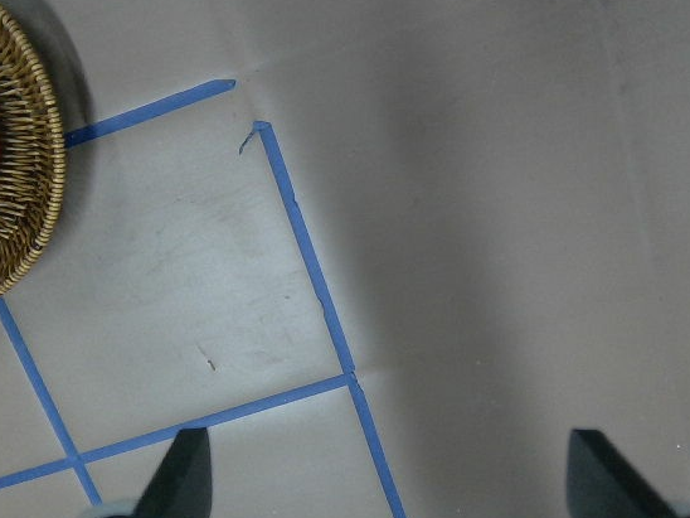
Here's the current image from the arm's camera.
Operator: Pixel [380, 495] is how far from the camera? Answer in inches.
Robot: About 19.0 inches
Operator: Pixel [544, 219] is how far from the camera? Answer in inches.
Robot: About 16.8 inches
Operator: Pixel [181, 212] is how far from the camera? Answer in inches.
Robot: About 16.6 inches
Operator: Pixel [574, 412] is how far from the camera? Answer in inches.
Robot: About 18.2 inches
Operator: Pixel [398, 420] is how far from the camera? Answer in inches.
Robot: About 18.3 inches
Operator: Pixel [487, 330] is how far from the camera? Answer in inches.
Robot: About 17.6 inches
